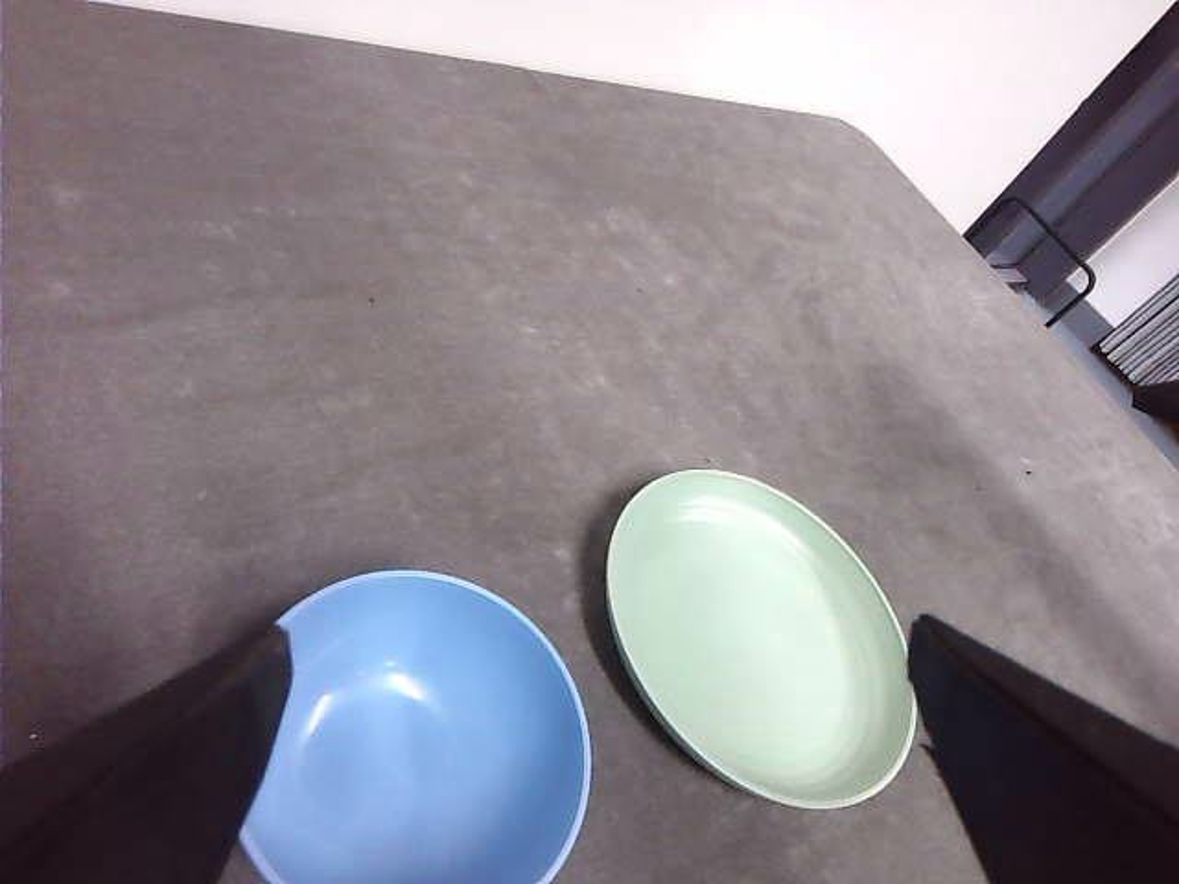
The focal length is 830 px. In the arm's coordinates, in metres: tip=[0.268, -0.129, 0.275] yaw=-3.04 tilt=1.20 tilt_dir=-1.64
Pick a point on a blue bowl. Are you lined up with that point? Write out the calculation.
Blue bowl: pixel (431, 754)
Going straight down, the gripper lands: below the image
Offset right in the image ≈ 0.024 m
Offset up in the image ≈ 0.098 m
Image right, in the arm's axes = (cos(yaw), sin(yaw)) = (cos(-3.04), sin(-3.04)) = (-0.995, -0.101)
Image up, in the arm's axes = (-sin(yaw), cos(yaw)) = (0.101, -0.995)
Move = offset right * image right + offset up * image up = 0.024 * (-0.995, -0.101) + 0.098 * (0.101, -0.995) = (-0.014, -0.100) m
Target = tip + move = (0.268, -0.129) + (-0.014, -0.100) = (0.254, -0.229) m
Length of the move = sqrt((-0.014)^2 + (-0.100)^2) = 0.101 m
Lined up (within 0.02 m)? 0.101 >= 0.02, so no
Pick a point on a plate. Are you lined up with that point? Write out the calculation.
Plate: pixel (759, 636)
Going straight down, the gripper lands: below the image
Offset right in the image ≈ 0.202 m
Offset up in the image ≈ 0.203 m
Image right, in the arm's axes = (cos(yaw), sin(yaw)) = (cos(-3.04), sin(-3.04)) = (-0.995, -0.101)
Image up, in the arm's axes = (-sin(yaw), cos(yaw)) = (0.101, -0.995)
Move = offset right * image right + offset up * image up = 0.202 * (-0.995, -0.101) + 0.203 * (0.101, -0.995) = (-0.180, -0.222) m
Target = tip + move = (0.268, -0.129) + (-0.180, -0.222) = (0.088, -0.351) m
Length of the move = sqrt((-0.180)^2 + (-0.222)^2) = 0.286 m
Lined up (within 0.02 m)? 0.286 >= 0.02, so no
